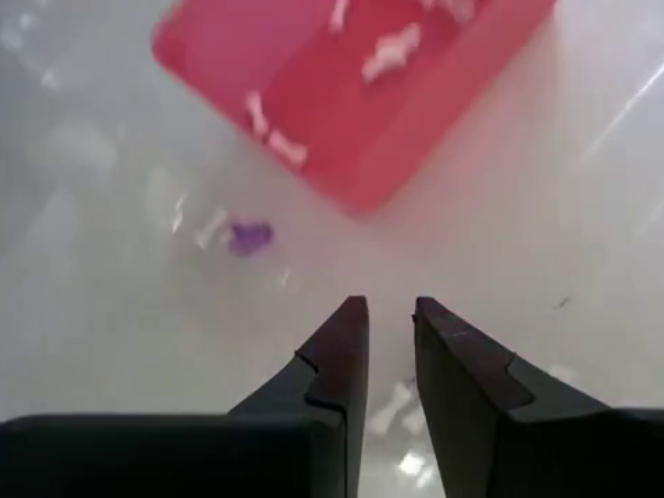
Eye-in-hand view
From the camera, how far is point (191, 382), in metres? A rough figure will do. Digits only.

0.23

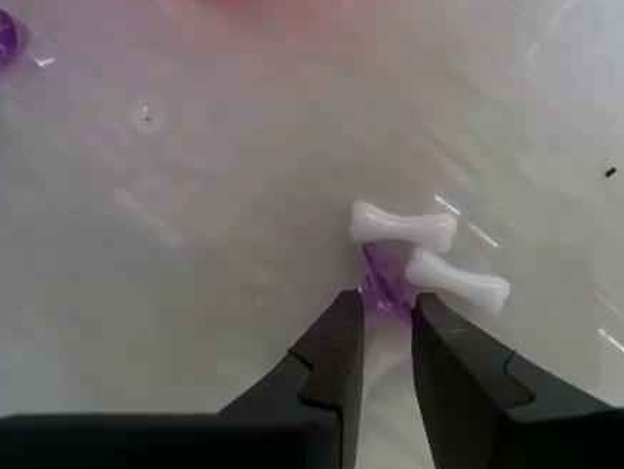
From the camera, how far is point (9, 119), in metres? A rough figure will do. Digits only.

0.12

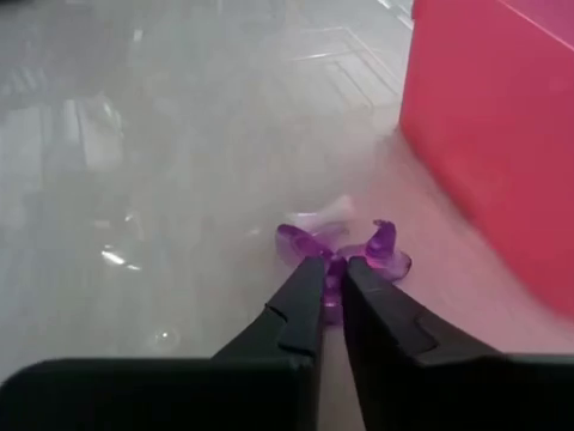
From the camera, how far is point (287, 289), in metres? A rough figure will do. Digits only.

0.08

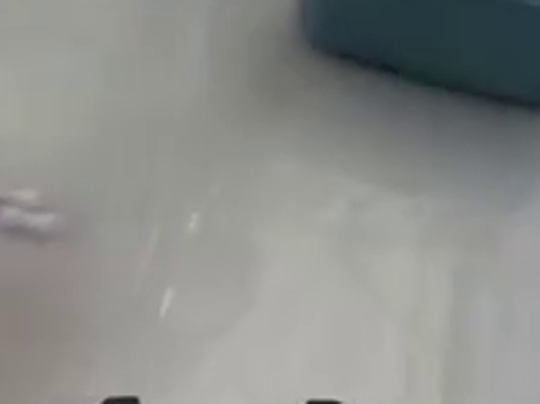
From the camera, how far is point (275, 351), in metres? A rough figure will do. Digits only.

0.32

